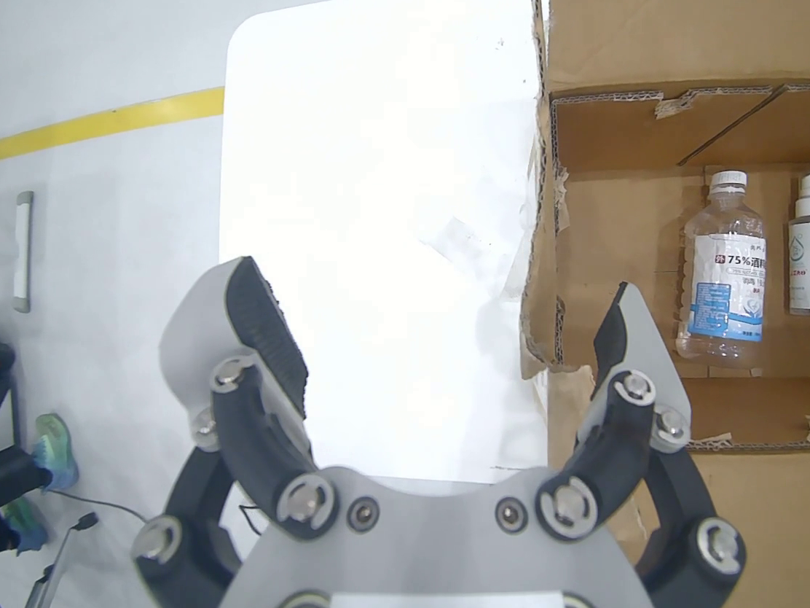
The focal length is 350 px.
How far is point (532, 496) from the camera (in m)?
0.061
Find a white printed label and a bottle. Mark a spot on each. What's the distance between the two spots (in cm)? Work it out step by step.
White printed label: at (727, 298), depth: about 29.6 cm
Bottle: at (724, 240), depth: about 30.2 cm
Offset in the image plane: about 5.2 cm
Depth offset = 30.2 - 29.6 = 0.6 cm
Total distance = sqrt(offset in the image plane^2 + depth offset^2) = sqrt(5.2^2 + 0.6^2) = 5.2 cm
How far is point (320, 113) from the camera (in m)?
0.433
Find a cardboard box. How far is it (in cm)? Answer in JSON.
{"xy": [736, 25], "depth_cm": 20.0}
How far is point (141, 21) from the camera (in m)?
1.224
